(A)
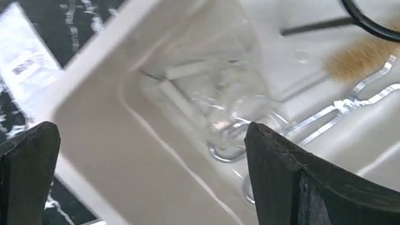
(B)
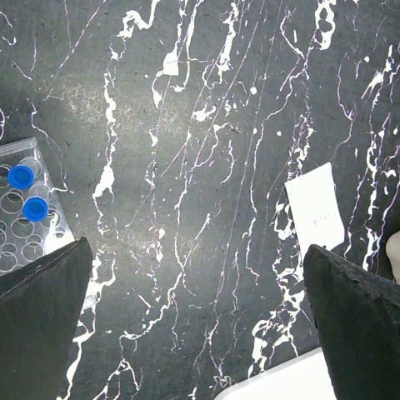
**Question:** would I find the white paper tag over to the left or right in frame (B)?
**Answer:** right

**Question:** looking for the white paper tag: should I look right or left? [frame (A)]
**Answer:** left

